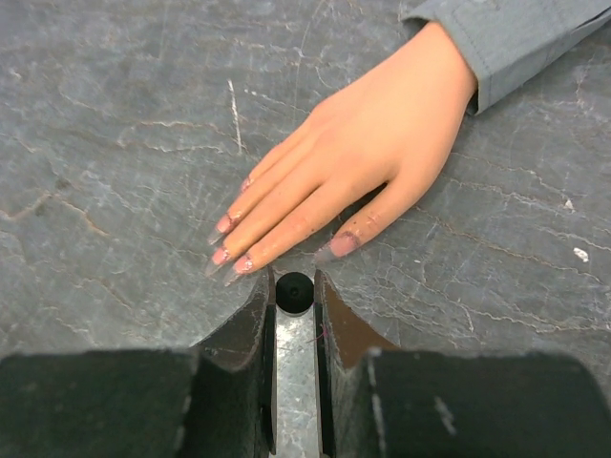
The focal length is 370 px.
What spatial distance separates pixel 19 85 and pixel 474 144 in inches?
15.91

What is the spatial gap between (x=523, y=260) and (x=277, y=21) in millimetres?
244

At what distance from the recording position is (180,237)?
0.254 metres

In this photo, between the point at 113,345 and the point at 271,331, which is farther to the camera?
the point at 113,345

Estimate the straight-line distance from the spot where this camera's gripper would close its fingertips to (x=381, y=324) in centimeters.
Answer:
7.7

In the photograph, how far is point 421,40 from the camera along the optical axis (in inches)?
8.22

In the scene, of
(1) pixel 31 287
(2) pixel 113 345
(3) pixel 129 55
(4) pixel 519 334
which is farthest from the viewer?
(3) pixel 129 55

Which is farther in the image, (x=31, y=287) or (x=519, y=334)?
(x=31, y=287)

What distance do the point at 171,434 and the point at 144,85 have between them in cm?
33.0

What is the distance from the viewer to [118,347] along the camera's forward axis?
24.2cm

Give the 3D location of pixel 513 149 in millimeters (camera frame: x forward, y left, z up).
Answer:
(213, -120, 46)

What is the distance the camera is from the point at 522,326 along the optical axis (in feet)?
0.610

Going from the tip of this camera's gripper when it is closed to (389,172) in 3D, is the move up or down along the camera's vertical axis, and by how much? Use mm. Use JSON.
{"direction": "up", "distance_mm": 52}

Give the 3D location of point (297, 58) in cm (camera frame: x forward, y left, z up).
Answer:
(27.3, 0.5, 12.6)

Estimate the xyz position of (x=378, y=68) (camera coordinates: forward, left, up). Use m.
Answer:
(0.221, -0.045, 0.096)

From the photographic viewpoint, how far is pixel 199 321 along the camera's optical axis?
9.16 inches

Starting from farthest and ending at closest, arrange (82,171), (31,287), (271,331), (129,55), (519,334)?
(129,55) > (82,171) > (31,287) > (519,334) > (271,331)

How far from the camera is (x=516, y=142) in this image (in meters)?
0.214

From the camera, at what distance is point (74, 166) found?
11.85 inches

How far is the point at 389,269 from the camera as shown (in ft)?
0.695

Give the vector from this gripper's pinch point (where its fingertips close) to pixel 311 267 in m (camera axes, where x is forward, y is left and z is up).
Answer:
(0.075, -0.007, -0.002)

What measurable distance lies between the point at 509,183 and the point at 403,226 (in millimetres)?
63

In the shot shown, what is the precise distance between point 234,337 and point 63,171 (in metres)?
0.292

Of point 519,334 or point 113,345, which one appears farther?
point 113,345

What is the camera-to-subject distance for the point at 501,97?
213 mm

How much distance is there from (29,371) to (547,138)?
0.816 ft

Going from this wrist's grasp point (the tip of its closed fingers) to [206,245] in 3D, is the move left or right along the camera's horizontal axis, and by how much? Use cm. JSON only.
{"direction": "left", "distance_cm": 6.2}
